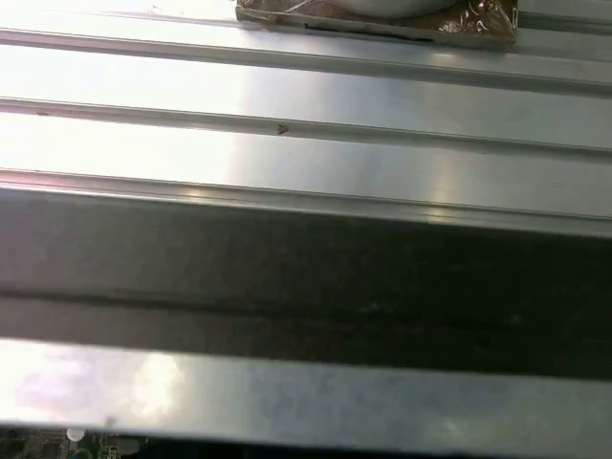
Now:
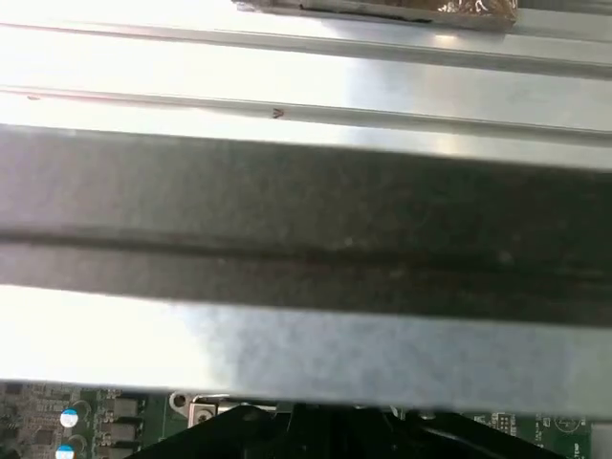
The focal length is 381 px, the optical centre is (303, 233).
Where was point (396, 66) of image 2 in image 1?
[399, 84]
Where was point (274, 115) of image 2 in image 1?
[279, 131]
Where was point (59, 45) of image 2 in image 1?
[70, 62]
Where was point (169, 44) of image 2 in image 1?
[177, 61]
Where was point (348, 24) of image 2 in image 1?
[352, 43]
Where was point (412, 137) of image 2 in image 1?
[415, 153]
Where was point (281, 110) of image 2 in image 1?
[286, 126]
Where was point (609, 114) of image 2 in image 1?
[608, 131]
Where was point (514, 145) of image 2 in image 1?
[515, 161]
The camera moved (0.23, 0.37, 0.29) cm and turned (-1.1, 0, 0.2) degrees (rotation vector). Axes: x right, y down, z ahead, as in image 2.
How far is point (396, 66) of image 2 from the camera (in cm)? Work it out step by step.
In image 1: (399, 84)
Lens distortion: small
Corrected for the turn = (399, 84) rotated by (1.1, 0, -0.2) degrees = (399, 75)
Disparity in y = 75 − 66 = 9 px, too small to triangulate
Depth ≈ 21.2 cm
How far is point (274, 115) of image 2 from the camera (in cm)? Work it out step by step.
In image 1: (279, 131)
Lens distortion: small
Corrected for the turn = (279, 131) rotated by (1.1, 0, -0.2) degrees = (279, 123)
Disparity in y = 123 − 115 = 8 px, too small to triangulate
Depth ≈ 21.4 cm
